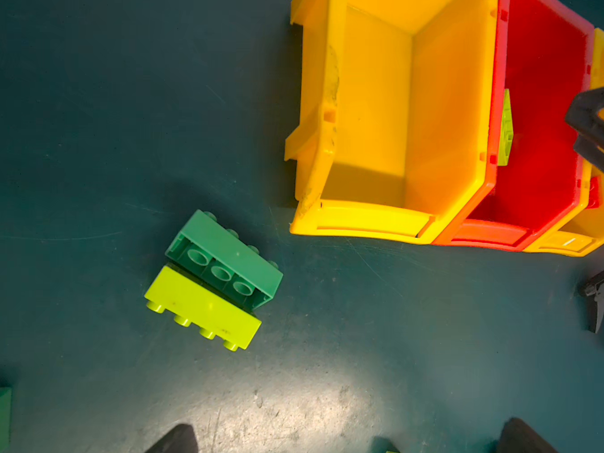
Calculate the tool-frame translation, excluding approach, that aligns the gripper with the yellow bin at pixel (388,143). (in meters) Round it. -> Go 0.04 meters right and 0.05 meters up.
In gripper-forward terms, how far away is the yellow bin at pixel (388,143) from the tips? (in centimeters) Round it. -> That'd be 21 centimeters.
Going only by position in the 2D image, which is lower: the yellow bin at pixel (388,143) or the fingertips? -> The fingertips are lower in the 2D image.
